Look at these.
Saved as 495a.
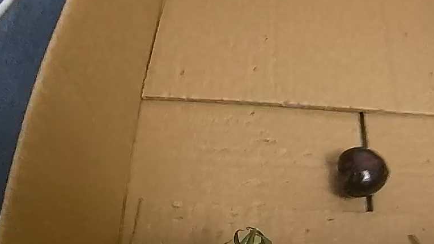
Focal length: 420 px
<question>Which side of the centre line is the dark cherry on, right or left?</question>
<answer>right</answer>
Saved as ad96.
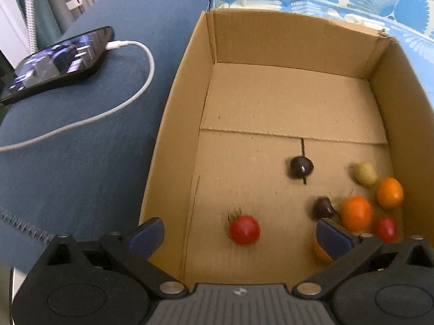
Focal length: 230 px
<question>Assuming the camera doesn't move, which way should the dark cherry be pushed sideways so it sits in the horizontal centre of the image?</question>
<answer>left</answer>
